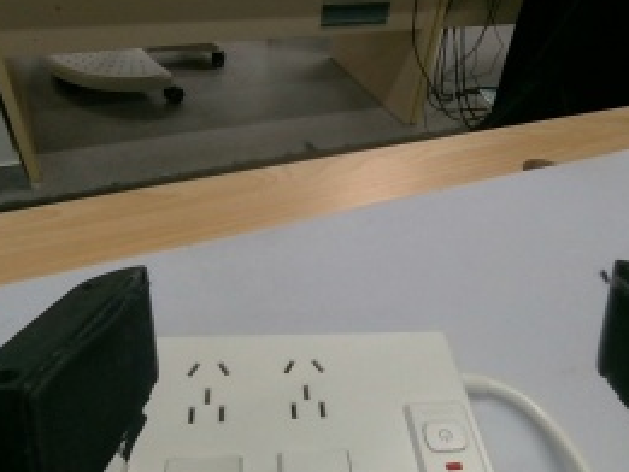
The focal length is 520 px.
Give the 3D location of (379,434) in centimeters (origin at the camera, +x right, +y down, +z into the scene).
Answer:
(2.8, 8.7, 22.3)

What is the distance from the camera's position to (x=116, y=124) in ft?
5.379

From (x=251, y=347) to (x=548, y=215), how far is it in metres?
0.273

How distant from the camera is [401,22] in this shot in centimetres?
154.3

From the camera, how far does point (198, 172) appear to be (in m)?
1.483

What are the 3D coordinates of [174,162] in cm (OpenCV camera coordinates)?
(-39.8, -20.8, 151.1)

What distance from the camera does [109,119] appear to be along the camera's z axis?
1660 millimetres

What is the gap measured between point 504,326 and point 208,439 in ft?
0.624

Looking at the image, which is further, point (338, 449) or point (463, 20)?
point (463, 20)

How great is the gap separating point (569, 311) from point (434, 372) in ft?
0.428

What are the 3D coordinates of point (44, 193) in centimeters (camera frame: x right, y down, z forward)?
(-68.8, -10.6, 134.8)

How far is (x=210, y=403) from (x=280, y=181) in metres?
0.244

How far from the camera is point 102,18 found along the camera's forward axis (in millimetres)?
1231

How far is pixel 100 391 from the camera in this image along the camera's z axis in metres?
0.073

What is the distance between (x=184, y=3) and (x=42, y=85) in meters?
0.780

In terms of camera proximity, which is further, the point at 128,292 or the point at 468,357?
the point at 468,357

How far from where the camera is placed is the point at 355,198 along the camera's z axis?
433 millimetres

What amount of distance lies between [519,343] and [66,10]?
4.095 feet

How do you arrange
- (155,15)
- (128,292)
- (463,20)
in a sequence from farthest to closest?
1. (463,20)
2. (155,15)
3. (128,292)

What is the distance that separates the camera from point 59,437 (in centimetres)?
6.4

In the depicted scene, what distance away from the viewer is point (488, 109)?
1.832 m

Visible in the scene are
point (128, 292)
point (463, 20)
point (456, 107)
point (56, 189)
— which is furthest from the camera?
point (456, 107)
